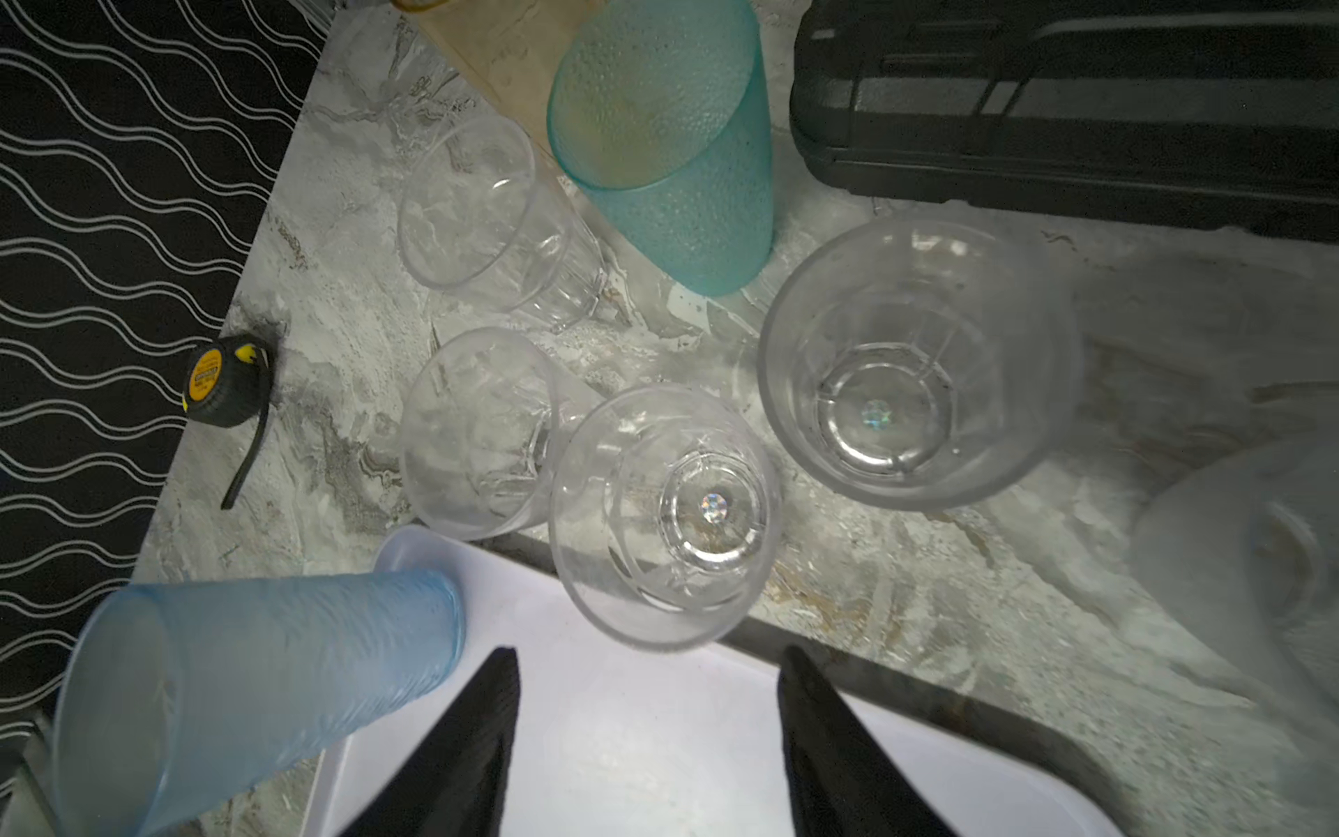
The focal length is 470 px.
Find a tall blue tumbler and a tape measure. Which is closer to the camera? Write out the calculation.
Tall blue tumbler: at (671, 196), depth ≈ 16.4 cm
Tape measure: at (230, 381), depth ≈ 37.3 cm
Compare the depths: 16.4 < 37.3
Answer: tall blue tumbler
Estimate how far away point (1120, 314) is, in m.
0.193
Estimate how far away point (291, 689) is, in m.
0.191
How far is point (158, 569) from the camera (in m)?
0.406
